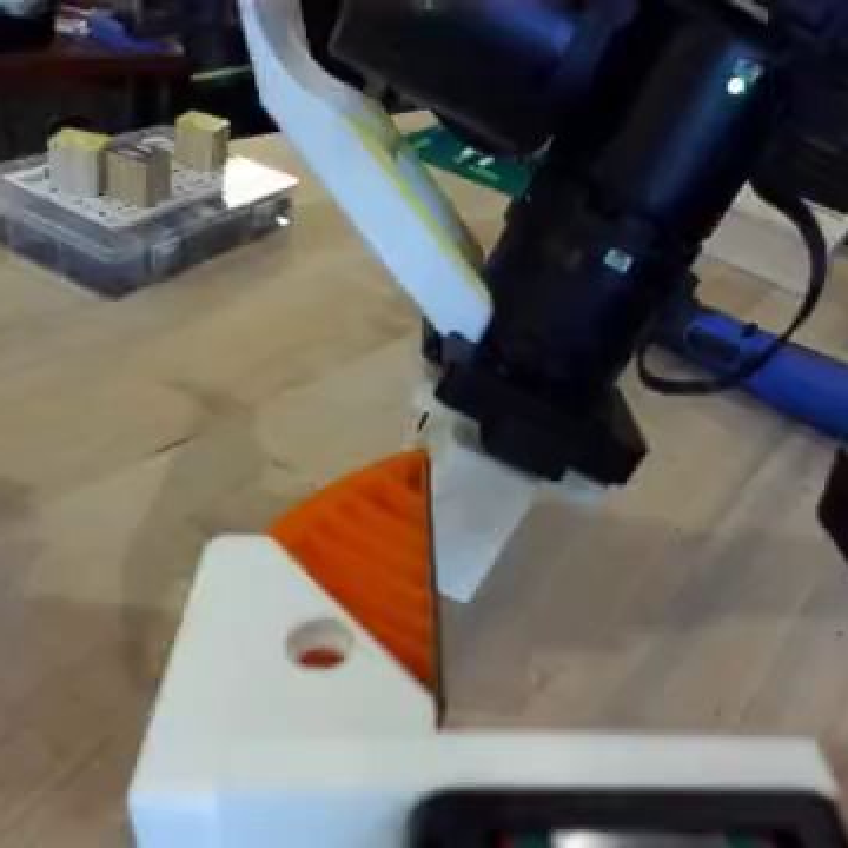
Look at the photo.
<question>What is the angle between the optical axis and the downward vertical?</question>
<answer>about 55°</answer>
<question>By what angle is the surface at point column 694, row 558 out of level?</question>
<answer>about 0°</answer>
